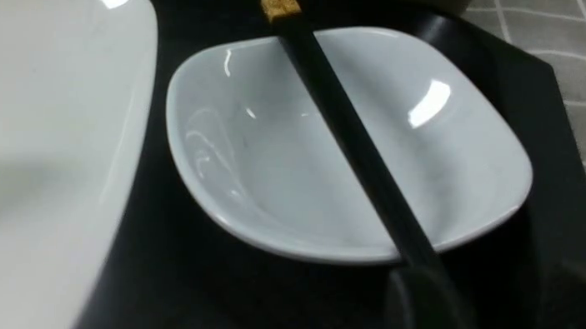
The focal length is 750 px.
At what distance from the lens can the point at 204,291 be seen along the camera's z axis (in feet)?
0.89

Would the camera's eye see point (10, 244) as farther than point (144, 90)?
No

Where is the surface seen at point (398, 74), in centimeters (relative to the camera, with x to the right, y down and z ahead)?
(4.5, -3.9, 32.9)

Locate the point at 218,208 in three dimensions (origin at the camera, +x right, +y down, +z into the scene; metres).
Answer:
(-0.025, 0.015, 0.260)

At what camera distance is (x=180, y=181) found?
1.006 ft

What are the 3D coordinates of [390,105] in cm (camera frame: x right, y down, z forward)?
(4.1, -2.5, 32.5)

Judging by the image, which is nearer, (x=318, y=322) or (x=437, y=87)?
(x=318, y=322)

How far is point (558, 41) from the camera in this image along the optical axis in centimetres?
41.7

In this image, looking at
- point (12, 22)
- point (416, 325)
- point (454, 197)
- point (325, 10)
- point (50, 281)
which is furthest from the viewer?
point (325, 10)

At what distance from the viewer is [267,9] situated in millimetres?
342

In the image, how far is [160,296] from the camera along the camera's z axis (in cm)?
26.6

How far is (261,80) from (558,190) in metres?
0.13

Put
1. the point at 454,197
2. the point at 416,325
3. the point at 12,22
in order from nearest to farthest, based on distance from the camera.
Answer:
1. the point at 416,325
2. the point at 454,197
3. the point at 12,22

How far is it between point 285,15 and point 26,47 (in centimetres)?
12.1

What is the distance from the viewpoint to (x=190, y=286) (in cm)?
27.1

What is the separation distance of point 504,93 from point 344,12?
108mm

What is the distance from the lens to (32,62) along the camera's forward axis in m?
0.33

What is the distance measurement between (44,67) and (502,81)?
0.20 metres

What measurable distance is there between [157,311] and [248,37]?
0.17 m

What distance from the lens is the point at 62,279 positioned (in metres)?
0.25

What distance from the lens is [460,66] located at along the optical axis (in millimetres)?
368

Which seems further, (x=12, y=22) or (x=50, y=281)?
(x=12, y=22)

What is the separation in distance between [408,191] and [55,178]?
0.14m
